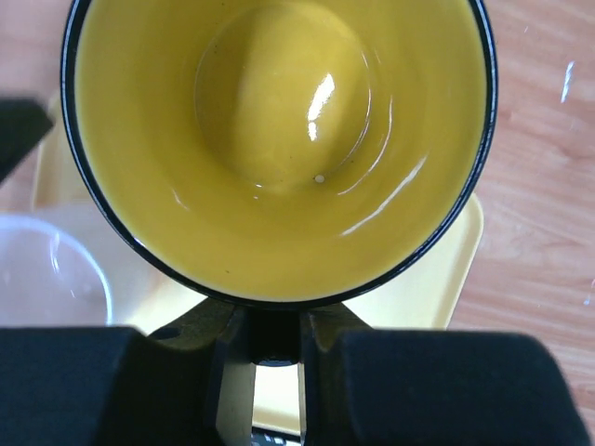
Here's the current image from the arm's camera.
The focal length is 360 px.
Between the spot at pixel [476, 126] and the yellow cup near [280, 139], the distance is eight centimetres.
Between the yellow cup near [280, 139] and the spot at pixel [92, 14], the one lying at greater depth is the yellow cup near [280, 139].
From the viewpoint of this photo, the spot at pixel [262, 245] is eleven centimetres away.
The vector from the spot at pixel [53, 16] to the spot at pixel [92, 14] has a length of twenty-two centimetres.
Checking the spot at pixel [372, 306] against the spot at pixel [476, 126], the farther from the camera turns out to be the spot at pixel [372, 306].
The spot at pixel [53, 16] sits twenty-three centimetres from the camera.
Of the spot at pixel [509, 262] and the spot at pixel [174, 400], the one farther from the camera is the spot at pixel [509, 262].
